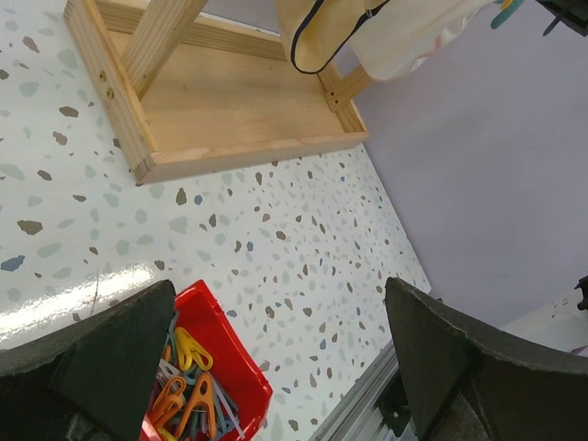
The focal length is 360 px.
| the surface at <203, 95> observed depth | 22.4 in |
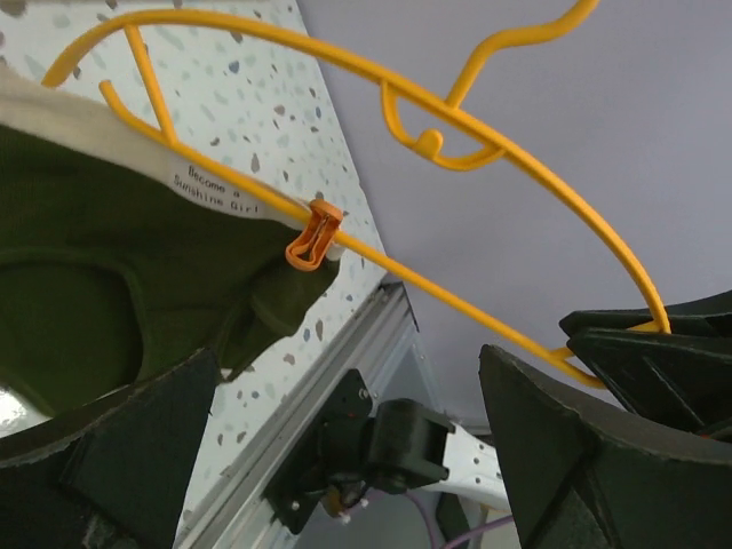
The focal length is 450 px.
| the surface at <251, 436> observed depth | 17.4 in |
